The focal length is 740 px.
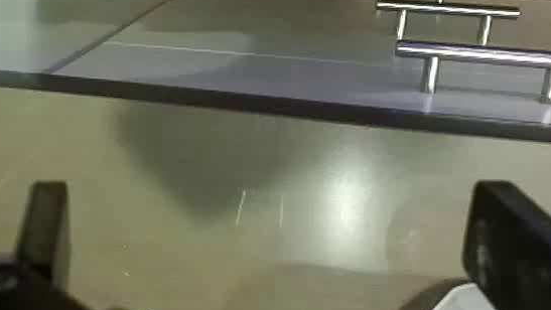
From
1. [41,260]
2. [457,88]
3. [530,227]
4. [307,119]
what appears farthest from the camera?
[457,88]

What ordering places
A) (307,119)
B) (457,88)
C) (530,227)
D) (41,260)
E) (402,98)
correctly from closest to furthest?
(41,260) → (530,227) → (307,119) → (402,98) → (457,88)

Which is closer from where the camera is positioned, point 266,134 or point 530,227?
point 530,227

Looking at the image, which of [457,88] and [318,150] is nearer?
[318,150]

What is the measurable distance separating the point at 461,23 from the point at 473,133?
30.5 cm

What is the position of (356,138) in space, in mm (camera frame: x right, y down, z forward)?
(43, -9, 425)

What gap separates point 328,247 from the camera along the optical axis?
1.464 feet

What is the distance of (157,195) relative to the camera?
1.459 ft

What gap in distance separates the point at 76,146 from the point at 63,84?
0.044 metres

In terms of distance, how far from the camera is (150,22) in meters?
0.678

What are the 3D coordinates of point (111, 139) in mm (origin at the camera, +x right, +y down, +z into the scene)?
(-98, -9, 435)

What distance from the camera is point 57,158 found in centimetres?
44.2

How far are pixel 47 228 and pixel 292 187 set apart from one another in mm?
313

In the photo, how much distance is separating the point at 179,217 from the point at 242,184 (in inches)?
1.76

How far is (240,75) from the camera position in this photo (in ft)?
1.663

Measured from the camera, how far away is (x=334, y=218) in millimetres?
441

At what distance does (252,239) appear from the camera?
44.9cm

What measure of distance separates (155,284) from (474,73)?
273 mm

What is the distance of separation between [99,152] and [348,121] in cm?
14.7

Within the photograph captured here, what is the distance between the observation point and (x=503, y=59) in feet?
1.684

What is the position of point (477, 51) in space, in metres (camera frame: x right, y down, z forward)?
(0.129, -0.068, 0.516)

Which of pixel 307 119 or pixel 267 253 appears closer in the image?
pixel 307 119

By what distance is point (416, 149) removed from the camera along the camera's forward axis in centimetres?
42.5
